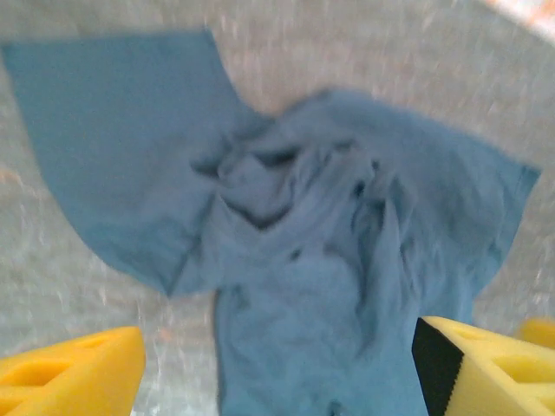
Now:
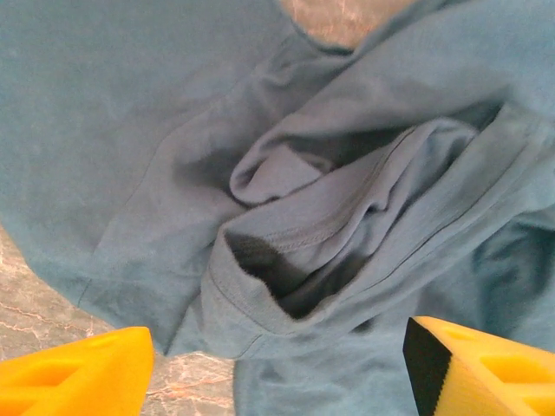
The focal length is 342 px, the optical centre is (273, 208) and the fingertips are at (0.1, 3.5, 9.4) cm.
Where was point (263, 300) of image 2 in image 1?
[242, 225]
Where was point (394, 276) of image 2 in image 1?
[309, 219]
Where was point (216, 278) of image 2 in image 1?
[215, 220]
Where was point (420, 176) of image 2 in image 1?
[314, 168]
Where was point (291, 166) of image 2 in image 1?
[251, 164]
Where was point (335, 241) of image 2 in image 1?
[276, 196]
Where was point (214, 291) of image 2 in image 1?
[213, 229]
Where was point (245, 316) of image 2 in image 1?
[232, 240]
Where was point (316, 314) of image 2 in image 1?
[272, 230]
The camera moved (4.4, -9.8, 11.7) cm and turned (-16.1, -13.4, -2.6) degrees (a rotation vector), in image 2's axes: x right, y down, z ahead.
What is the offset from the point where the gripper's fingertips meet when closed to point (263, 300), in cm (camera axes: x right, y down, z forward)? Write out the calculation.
Match in image 1: (242, 225)
Lens distortion: small
Corrected for the turn = (242, 225) rotated by (16.1, 13.4, 2.6) degrees = (325, 127)
Shift in y = 127 - 300 = -173 px
Pixels from centre = 127 - 208 = -81 px
Depth = (focal length × move down - pixels from centre × move ahead) / shift = (342 × (-9.8) - (-81) × 11.7) / (-173) = (-3351.6 - (-947.7)) / (-173) = -2403.9 / (-173) = 13.9 cm
Right of the camera = (x - centre x) × depth / focal length = (263 - 273) × 13.9 / 342 = -0.4 cm
Down from the camera = (y - centre y) × depth / focal length = (300 - 208) × 13.9 / 342 = 3.7 cm
Offset = (right, down, depth) - fingertips = (-0.4, 3.7, 13.9) - (0.1, 3.5, 9.4) = (-0.5, 0.2, 4.5) cm
Between the fingers? no
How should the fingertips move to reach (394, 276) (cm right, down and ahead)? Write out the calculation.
Match in image 1: (309, 219)
Lens distortion: small
Corrected for the turn = (309, 219) rotated by (16.1, 13.4, 2.6) degrees = (398, 122)
Shift in y = 122 - 276 = -154 px
Pixels from centre = 122 - 208 = -86 px
Depth = (focal length × move down - pixels from centre × move ahead) / shift = (342 × (-9.8) - (-86) × 11.7) / (-154) = (-3351.6 - (-1006.2)) / (-154) = -2345.4 / (-154) = 15.2 cm
Right of the camera = (x - centre x) × depth / focal length = (394 - 273) × 15.2 / 342 = 5.4 cm
Down from the camera = (y - centre y) × depth / focal length = (276 - 208) × 15.2 / 342 = 3.0 cm
Offset = (right, down, depth) - fingertips = (5.4, 3.0, 15.2) - (0.1, 3.5, 9.4) = (5.3, -0.5, 5.8) cm
Between the fingers? no
